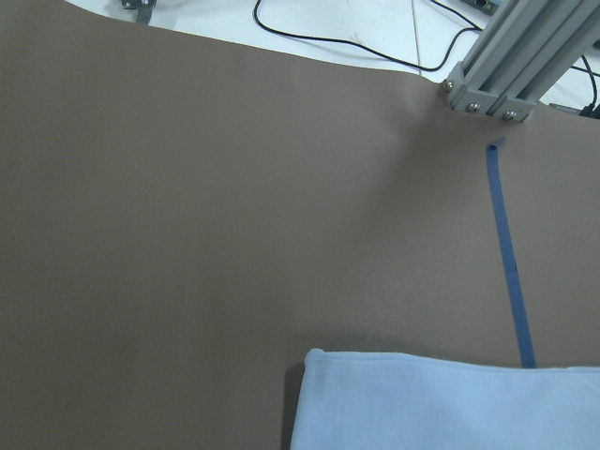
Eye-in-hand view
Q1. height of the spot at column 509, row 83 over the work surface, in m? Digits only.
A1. 0.038

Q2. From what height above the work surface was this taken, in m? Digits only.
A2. 0.242

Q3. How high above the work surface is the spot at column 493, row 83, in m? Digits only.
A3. 0.033

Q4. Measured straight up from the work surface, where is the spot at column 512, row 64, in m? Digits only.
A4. 0.053

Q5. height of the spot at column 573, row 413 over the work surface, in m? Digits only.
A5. 0.000

